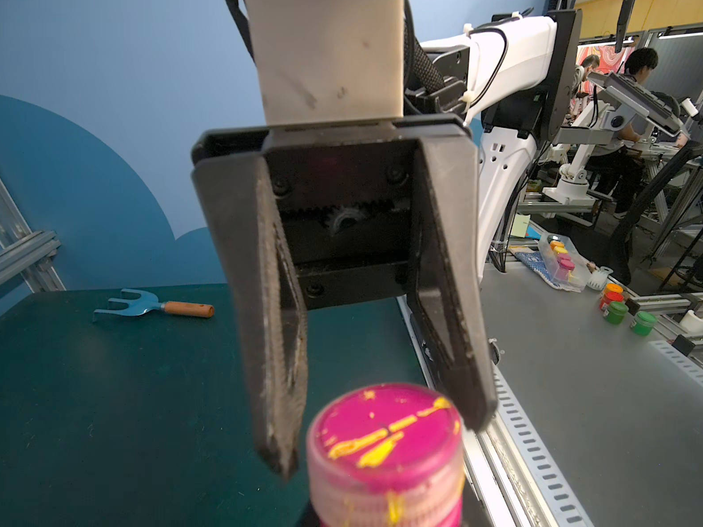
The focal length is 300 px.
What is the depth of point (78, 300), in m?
0.547
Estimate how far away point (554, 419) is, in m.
0.435
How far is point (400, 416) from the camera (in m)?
0.070
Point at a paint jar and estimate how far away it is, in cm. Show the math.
Pixel: (386, 452)
Opposite edges: (307, 455), (462, 455)
Apparent span = 462 − 307 = 155 px
Physical span ≈ 3.3 cm
Distance = focal length × physical span ÷ apparent span = 300 × 3.3 ÷ 155 = 6.4 cm
